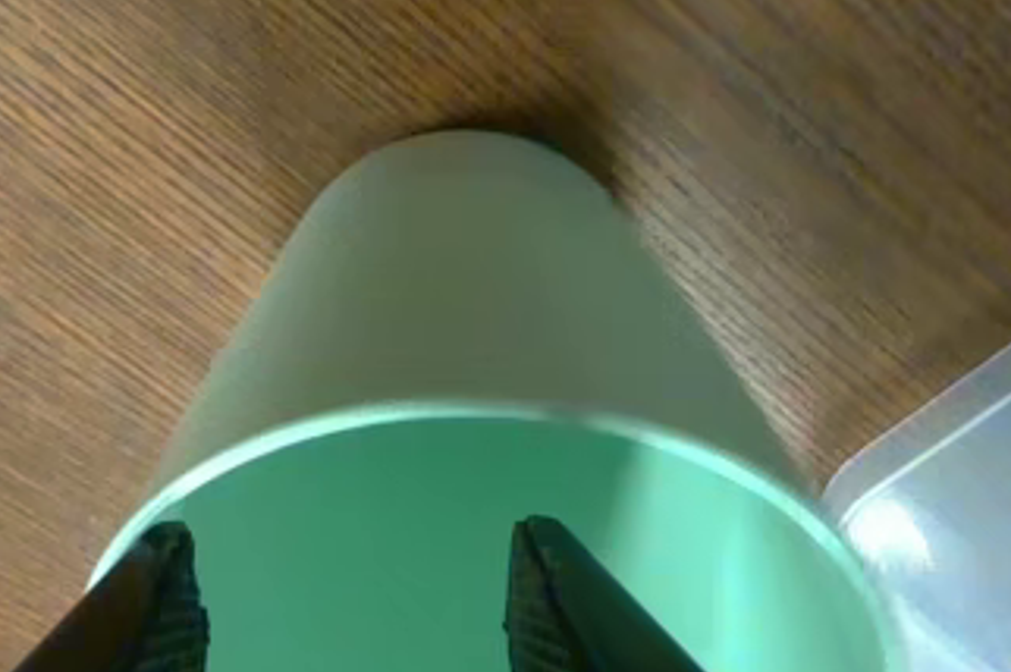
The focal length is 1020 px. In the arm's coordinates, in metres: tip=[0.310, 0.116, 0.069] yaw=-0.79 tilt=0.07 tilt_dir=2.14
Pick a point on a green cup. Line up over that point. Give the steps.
Green cup: pixel (469, 381)
Spot straight below the gripper: (393, 209)
Gap right in the picture ≈ 0.010 m
Gap up in the picture ≈ 0.023 m, after correcting for the viewing angle (in raw pixels, the point is below the landing spot)
Picture right, in the arm's axes = (cos(yaw), sin(yaw)) = (cos(-0.79), sin(-0.79)) = (0.704, -0.710)
Picture up, in the arm's axes = (-sin(yaw), cos(yaw)) = (0.710, 0.704)
Move = gap right × picture right + gap up × picture up = 0.010 × (0.704, -0.710) + 0.023 × (0.710, 0.704) = (0.023, 0.009) m
Target = tip + move = (0.310, 0.116) + (0.023, 0.009) = (0.333, 0.125) m
Distance to move = √(0.023² + 0.009²) = 0.025 m
Lined up before the move (within 0.02 m)? 0.025 ≥ 0.02, so no
